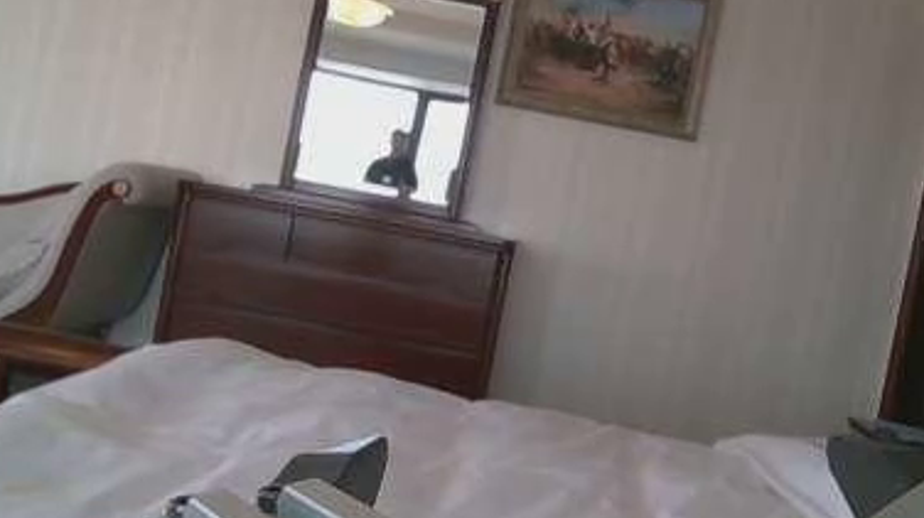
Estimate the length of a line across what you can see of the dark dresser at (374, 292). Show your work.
Real size ~ 111.7 cm
Endpoints: (172, 255), (501, 316)
Size in the image = sqrt((501 - 172)**2 + (316 - 255)**2) = 335 px
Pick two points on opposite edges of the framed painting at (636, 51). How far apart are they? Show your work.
Real size ~ 77.8 cm
Endpoints: (510, 26), (707, 65)
Size in the image = sqrt((707 - 510)**2 + (65 - 26)**2) = 201 px
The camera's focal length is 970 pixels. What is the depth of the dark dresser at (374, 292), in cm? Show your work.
Distance = focal length * real size / size in the image = 970 * 111.7 / 335 = 323.4 cm
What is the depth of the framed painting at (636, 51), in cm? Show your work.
Distance = focal length * real size / size in the image = 970 * 77.8 / 201 = 375.5 cm
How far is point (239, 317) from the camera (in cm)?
323.6
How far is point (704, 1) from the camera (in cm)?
375.2
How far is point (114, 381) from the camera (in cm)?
138.0
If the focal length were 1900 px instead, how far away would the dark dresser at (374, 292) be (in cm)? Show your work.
Distance = focal length * real size / size in the image = 1900 * 111.7 / 335 = 633.5 cm
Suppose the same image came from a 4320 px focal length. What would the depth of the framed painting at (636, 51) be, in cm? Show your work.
Distance = focal length * real size / size in the image = 4320 * 77.8 / 201 = 1672.1 cm
